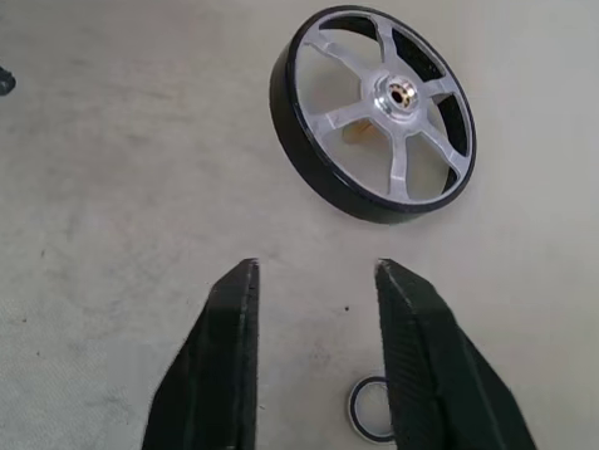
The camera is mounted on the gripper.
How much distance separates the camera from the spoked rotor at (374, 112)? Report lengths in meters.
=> 0.175 m
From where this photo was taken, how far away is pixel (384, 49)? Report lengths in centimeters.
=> 18.9 cm
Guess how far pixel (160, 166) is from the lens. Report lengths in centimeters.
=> 17.2 cm
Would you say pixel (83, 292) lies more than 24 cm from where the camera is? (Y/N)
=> N
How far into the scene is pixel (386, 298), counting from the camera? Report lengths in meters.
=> 0.096 m
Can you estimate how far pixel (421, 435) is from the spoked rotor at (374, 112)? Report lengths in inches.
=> 4.8 in
